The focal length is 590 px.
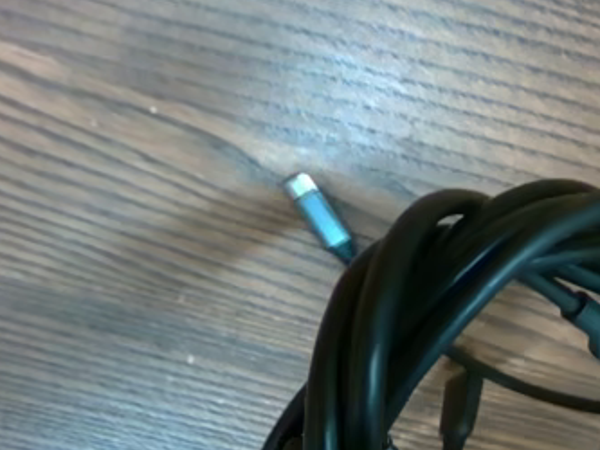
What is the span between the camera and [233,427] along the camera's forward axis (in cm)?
21.8

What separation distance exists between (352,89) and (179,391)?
0.13 metres

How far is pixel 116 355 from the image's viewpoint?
0.21 metres

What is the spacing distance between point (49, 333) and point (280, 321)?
0.08 metres

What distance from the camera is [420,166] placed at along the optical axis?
217 mm

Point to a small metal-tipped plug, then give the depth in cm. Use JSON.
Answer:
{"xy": [312, 207], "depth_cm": 21.0}

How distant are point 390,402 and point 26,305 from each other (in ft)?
0.52

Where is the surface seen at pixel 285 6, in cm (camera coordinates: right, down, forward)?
(-0.4, -7.4, 20.5)

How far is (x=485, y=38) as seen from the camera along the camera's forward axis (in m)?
0.21

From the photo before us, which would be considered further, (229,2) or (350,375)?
(229,2)

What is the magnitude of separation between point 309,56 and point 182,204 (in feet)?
0.22

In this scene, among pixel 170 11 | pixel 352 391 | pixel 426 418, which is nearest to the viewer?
pixel 352 391

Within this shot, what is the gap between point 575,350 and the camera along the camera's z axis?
0.23 m

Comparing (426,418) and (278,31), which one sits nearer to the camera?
(278,31)

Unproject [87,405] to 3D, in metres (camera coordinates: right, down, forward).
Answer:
(-0.075, 0.065, 0.211)

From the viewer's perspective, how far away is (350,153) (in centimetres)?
21.3

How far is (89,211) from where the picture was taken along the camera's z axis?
20.4cm

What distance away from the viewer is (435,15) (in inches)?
8.32
